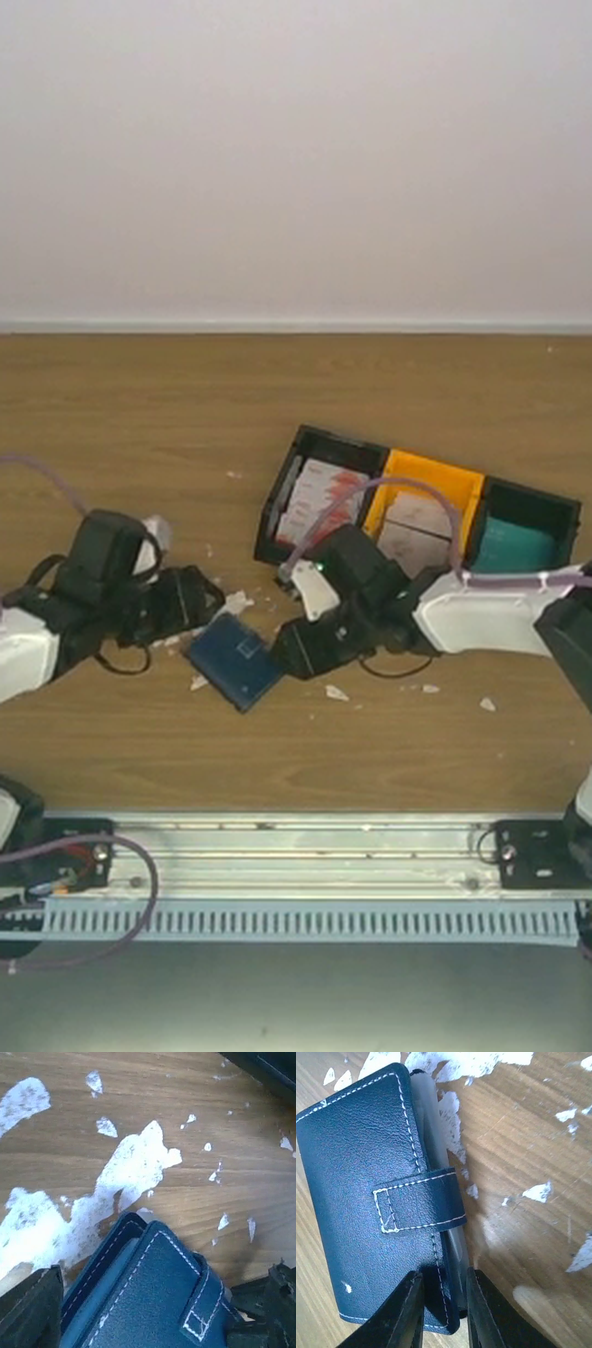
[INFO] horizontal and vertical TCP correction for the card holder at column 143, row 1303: Left 0.3 inches and down 1.3 inches.
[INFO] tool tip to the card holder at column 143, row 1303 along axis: 1.0 inches.
